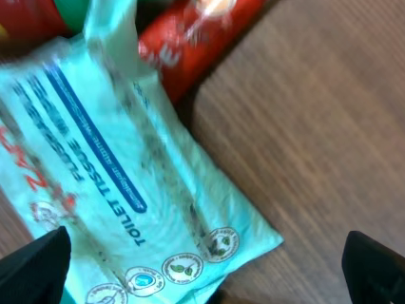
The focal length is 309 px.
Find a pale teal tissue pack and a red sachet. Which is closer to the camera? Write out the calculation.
Pale teal tissue pack: pixel (105, 181), depth ~ 9.2 cm
Red sachet: pixel (209, 11), depth ~ 11.6 cm
Compare the depths: 9.2 < 11.6
Closer: pale teal tissue pack
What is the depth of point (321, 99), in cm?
12.4
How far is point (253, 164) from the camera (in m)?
0.130
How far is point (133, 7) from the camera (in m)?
0.092
